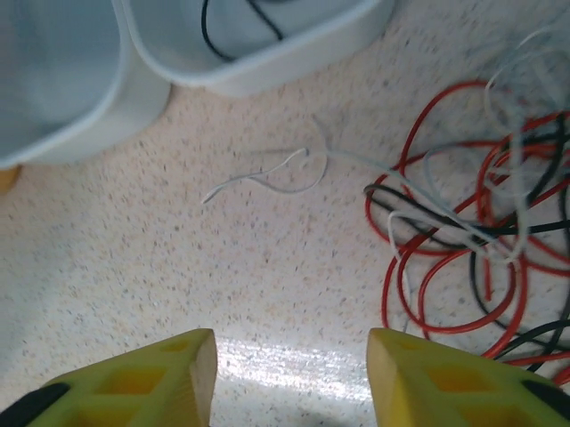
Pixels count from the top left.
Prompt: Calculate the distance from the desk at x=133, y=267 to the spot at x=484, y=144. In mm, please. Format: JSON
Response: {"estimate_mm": 264}

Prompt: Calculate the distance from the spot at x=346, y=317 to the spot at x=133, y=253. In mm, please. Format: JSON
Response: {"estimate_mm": 173}

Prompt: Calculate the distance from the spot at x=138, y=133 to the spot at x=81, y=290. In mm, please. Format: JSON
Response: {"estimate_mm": 142}

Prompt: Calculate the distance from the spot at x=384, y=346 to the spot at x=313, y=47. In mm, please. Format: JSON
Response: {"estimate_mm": 157}

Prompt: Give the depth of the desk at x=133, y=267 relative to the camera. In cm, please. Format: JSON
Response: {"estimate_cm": 27.8}

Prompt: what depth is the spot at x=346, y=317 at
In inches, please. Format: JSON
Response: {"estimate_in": 9.1}

